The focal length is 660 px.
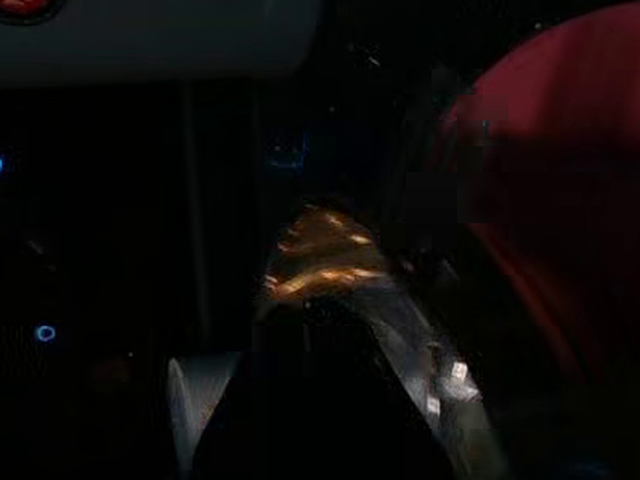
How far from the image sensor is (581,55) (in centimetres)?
17.2

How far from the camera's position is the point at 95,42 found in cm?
33.1

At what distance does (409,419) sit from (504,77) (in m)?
0.146

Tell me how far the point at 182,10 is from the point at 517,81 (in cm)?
20.9

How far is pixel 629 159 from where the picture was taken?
0.161 meters

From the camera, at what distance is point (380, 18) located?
317 mm

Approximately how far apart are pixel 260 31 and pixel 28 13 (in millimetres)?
120

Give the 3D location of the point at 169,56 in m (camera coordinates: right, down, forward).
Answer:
(-0.082, -0.099, 0.349)

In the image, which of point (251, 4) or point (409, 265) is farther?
point (251, 4)

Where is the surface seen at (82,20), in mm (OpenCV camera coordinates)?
(-121, -112, 324)

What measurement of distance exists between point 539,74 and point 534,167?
0.025m

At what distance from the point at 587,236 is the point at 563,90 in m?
0.042

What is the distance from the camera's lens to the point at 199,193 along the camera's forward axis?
507mm

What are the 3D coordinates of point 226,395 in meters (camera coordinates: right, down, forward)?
(-0.011, 0.018, 0.075)

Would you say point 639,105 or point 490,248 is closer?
point 490,248

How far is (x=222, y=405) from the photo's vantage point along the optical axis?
0.246 feet

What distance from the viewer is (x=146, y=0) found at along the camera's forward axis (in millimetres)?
331

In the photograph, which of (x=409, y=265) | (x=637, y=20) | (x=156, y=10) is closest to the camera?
(x=409, y=265)

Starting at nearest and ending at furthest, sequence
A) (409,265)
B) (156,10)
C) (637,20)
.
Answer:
(409,265) < (637,20) < (156,10)

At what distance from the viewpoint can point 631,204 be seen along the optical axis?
0.529 feet

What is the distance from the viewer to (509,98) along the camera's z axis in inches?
7.69
